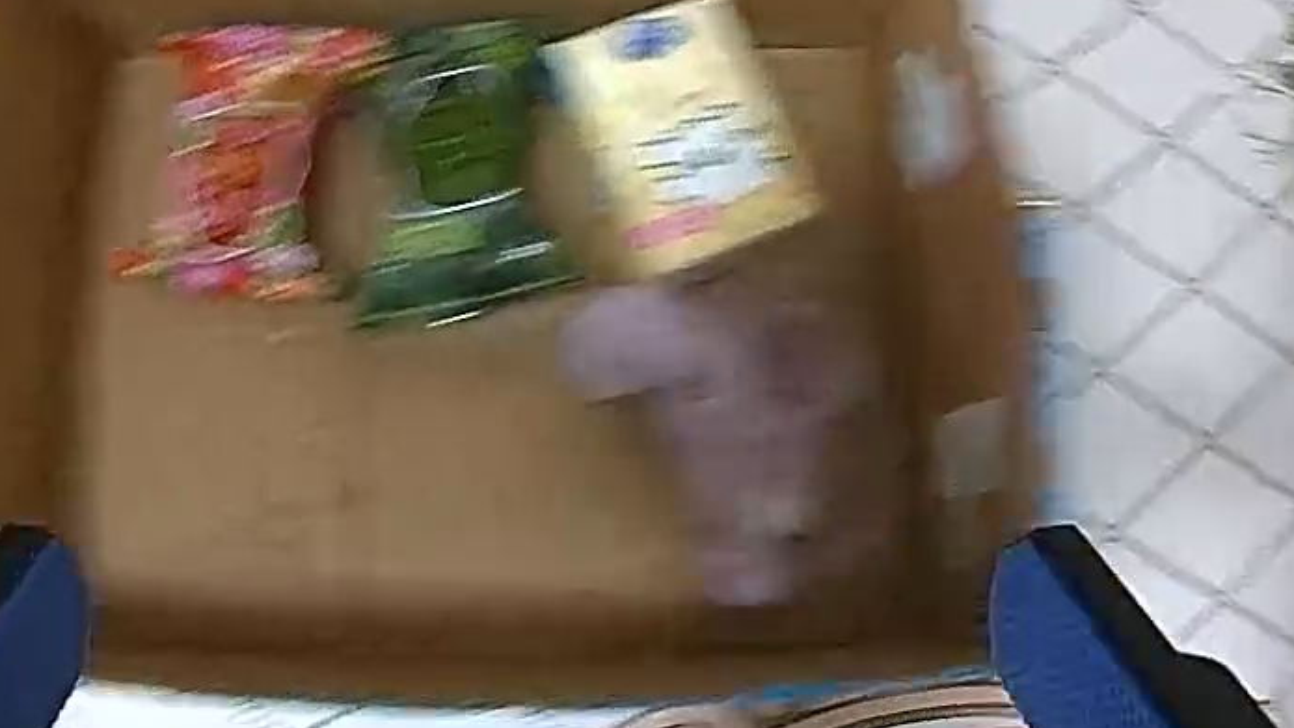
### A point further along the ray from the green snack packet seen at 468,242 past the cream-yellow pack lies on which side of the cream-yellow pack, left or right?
right

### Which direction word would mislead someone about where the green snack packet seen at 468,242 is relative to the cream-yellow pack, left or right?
right

